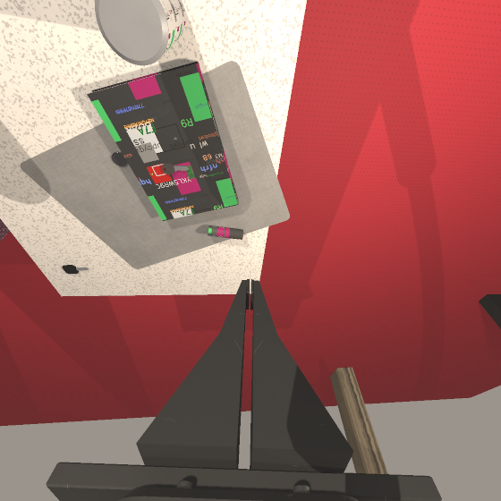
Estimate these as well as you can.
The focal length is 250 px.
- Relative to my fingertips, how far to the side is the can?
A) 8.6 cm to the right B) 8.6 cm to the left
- B) 8.6 cm to the left
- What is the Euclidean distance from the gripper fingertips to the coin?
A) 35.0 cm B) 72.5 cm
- A) 35.0 cm
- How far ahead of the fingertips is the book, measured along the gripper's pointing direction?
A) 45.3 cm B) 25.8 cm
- B) 25.8 cm
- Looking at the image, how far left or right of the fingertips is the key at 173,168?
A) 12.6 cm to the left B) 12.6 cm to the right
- A) 12.6 cm to the left
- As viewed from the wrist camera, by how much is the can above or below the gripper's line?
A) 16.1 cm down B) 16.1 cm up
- B) 16.1 cm up
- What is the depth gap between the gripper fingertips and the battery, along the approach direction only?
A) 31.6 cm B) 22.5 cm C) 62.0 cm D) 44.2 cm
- A) 31.6 cm
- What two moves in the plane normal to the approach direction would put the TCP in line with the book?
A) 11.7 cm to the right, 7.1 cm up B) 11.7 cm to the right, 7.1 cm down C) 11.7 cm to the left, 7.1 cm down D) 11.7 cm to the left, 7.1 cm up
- D) 11.7 cm to the left, 7.1 cm up
